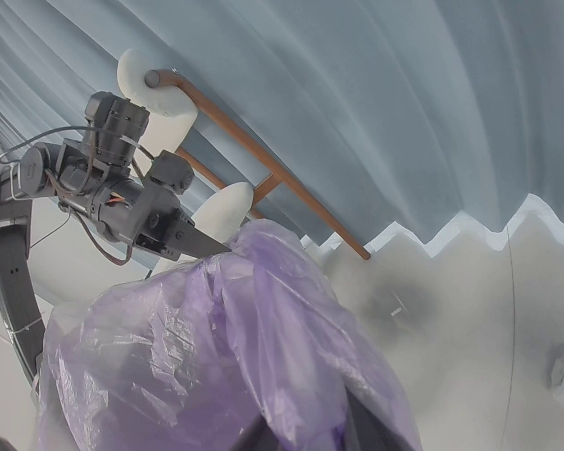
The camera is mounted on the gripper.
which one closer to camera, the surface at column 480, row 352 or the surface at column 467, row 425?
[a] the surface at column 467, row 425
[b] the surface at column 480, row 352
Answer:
[a]
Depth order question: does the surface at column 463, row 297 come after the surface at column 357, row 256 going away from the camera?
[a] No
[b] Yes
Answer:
[a]
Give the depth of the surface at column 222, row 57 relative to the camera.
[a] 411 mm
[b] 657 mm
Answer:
[a]
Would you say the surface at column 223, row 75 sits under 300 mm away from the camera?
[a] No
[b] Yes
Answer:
[a]
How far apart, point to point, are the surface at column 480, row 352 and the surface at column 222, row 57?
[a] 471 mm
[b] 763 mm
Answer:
[b]
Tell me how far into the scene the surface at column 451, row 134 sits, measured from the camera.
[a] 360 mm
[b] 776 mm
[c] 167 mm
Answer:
[a]
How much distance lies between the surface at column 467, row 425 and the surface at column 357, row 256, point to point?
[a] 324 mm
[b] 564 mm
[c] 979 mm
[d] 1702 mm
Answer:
[b]
